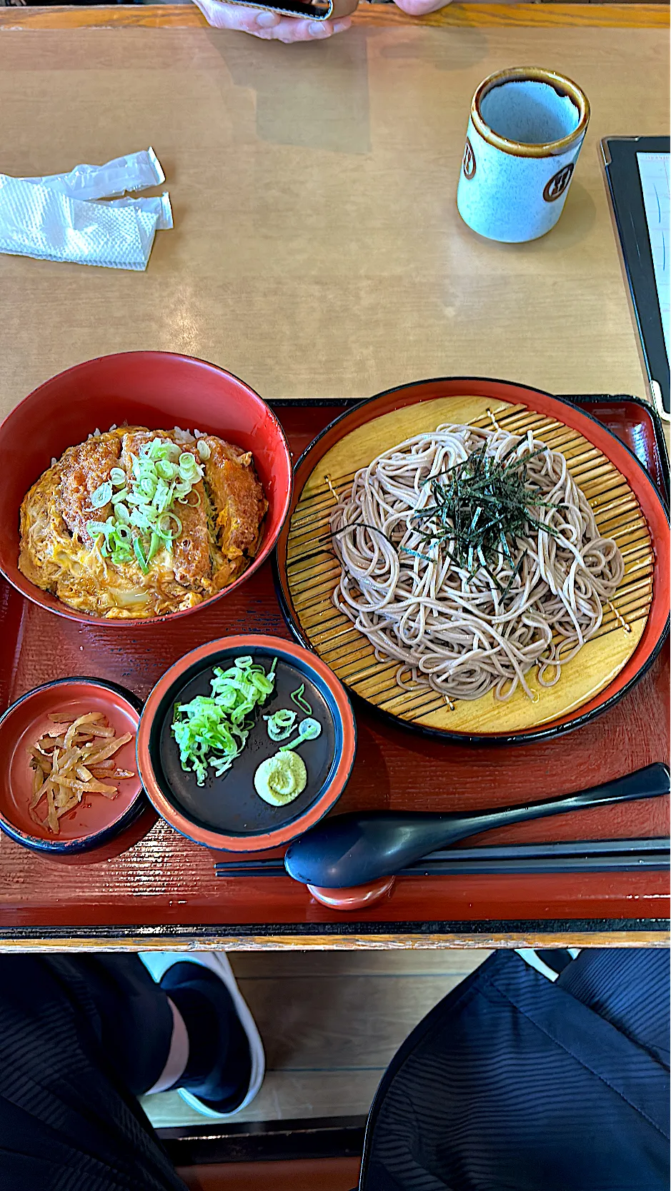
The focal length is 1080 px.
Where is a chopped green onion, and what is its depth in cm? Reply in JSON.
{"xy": [146, 500], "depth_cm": 65.6}
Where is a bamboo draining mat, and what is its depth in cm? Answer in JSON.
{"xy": [359, 652], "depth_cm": 67.5}
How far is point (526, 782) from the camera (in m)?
0.65
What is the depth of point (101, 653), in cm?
69.2
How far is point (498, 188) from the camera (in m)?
0.79
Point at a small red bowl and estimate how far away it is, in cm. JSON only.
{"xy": [235, 790], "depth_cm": 61.0}
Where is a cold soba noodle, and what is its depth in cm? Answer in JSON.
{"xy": [472, 561], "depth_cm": 68.8}
